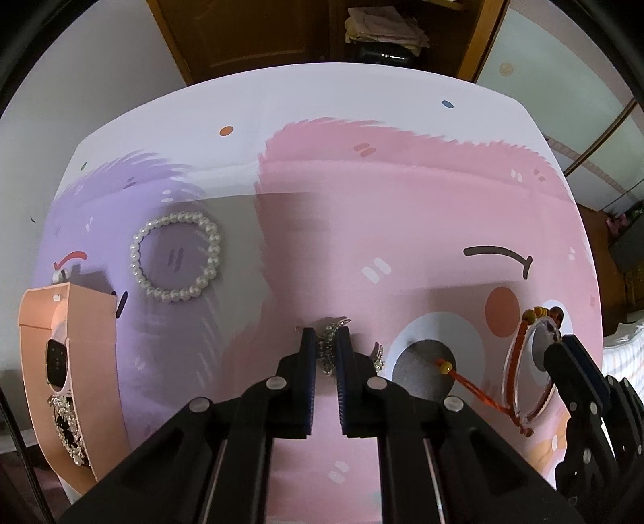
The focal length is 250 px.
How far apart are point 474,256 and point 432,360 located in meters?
0.074

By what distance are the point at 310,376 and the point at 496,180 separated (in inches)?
8.01

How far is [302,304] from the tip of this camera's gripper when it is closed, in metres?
0.022

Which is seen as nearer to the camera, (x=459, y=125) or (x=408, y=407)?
(x=408, y=407)

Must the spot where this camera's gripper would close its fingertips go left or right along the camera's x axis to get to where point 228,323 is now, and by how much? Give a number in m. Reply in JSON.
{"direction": "left", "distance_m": 0.054}

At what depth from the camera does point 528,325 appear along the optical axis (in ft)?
0.275

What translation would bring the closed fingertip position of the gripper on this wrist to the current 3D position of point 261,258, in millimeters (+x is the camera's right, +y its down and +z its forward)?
(-35, -43, 15)

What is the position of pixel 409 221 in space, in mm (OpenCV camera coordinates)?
(57, -33, 149)

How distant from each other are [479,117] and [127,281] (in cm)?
35.3

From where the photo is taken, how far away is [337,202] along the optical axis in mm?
153

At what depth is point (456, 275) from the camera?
140 mm

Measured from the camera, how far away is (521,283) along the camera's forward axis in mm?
137

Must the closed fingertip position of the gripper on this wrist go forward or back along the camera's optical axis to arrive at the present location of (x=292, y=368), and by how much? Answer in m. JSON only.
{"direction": "back", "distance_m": 0.042}

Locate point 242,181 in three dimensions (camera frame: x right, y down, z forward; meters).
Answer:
(-0.055, -0.064, 0.160)

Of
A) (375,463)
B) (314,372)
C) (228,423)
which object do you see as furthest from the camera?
(375,463)

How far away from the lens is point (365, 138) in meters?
0.167

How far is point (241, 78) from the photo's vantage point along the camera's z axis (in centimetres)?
19.7

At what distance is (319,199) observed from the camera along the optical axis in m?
0.154

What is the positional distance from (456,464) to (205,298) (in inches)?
5.82

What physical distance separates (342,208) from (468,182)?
4.12 inches

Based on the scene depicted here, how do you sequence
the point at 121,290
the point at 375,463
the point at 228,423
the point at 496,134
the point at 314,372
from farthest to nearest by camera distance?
1. the point at 496,134
2. the point at 121,290
3. the point at 375,463
4. the point at 314,372
5. the point at 228,423

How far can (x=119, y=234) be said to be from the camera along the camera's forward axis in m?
0.155

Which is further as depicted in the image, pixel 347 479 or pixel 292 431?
pixel 347 479

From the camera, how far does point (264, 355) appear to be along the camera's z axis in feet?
0.432

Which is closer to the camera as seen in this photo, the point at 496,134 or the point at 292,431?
the point at 292,431

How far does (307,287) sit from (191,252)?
0.266ft

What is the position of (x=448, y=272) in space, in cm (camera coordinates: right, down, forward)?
(8.0, -0.1, 14.0)
